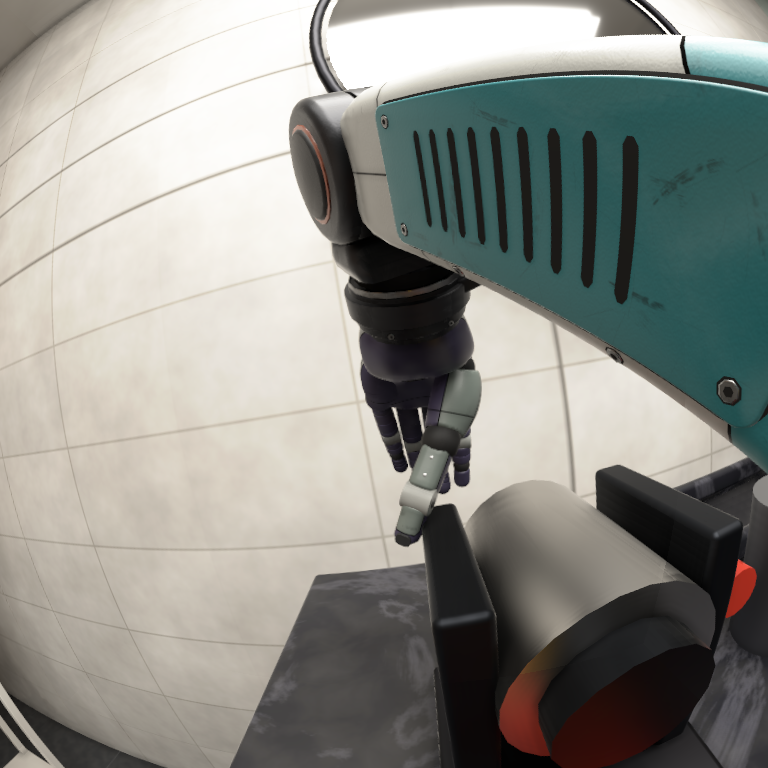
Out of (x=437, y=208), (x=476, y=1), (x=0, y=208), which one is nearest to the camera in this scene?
(x=437, y=208)

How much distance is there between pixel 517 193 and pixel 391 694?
0.35 m

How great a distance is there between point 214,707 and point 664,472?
3.583ft

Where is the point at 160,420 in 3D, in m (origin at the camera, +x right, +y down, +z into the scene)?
(-0.391, 0.064, 0.592)

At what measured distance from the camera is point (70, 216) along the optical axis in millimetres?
593

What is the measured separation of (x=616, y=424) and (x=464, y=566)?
53.6 centimetres

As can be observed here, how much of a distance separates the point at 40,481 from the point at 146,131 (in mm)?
817

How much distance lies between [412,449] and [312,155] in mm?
229

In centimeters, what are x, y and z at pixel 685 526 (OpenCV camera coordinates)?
(13.3, 6.3, 12.5)

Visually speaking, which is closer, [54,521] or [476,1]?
[476,1]

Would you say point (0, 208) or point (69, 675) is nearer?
point (0, 208)

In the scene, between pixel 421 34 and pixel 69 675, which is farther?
pixel 69 675

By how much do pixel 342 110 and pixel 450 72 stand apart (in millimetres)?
72

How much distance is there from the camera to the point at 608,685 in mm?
78

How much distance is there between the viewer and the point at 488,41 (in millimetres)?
473

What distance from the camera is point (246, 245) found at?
57.3 cm

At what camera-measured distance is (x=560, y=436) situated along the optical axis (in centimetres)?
55.8

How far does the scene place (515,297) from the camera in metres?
0.08

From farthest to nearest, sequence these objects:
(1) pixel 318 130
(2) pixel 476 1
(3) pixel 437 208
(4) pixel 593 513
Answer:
(2) pixel 476 1 > (4) pixel 593 513 > (1) pixel 318 130 > (3) pixel 437 208

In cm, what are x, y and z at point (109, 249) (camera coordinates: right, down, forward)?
(-54.0, -26.5, 58.9)

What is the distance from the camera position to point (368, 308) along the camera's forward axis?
17.6 centimetres

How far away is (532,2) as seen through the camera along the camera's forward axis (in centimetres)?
46.1

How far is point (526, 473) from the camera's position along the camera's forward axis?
0.56 metres
